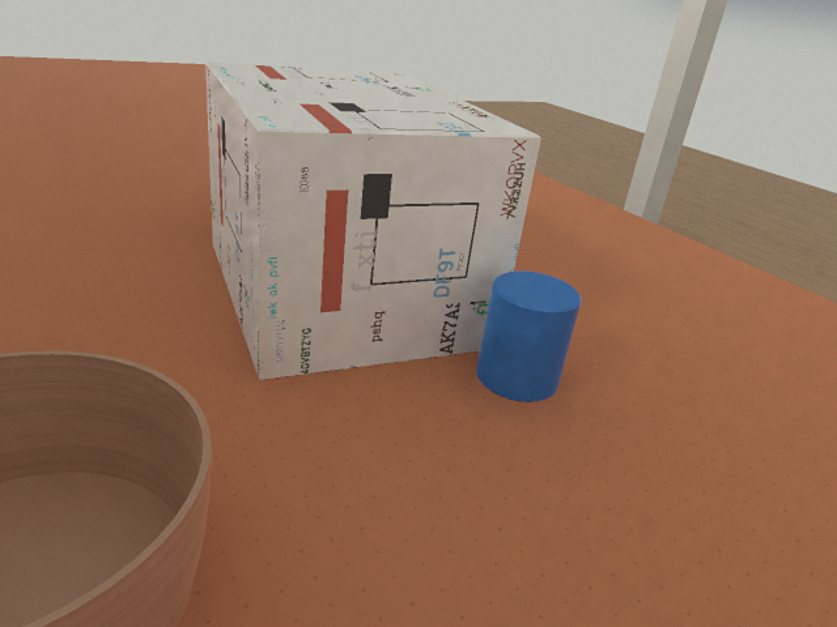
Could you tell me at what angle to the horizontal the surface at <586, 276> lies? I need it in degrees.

Approx. 0°

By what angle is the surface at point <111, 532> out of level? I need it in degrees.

Approx. 0°

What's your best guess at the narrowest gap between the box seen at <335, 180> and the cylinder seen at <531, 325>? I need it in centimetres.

Approx. 0.5 centimetres

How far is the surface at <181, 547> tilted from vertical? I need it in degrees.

Approx. 4°

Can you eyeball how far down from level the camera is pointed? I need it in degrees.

Approx. 28°

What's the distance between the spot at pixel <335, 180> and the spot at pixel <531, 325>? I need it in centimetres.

Approx. 8.6 centimetres

